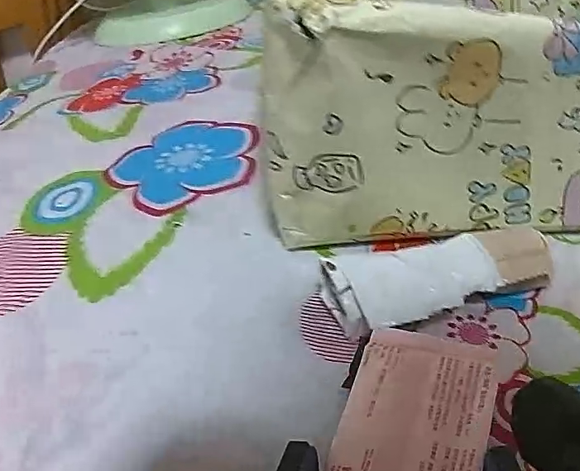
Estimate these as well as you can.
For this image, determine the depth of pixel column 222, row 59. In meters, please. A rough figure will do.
0.40

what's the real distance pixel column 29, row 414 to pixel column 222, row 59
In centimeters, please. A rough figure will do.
32

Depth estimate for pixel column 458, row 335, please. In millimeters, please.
165

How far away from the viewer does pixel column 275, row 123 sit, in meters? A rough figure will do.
0.17

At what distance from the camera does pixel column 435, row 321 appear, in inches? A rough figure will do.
7

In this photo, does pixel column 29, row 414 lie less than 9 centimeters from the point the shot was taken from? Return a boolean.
false

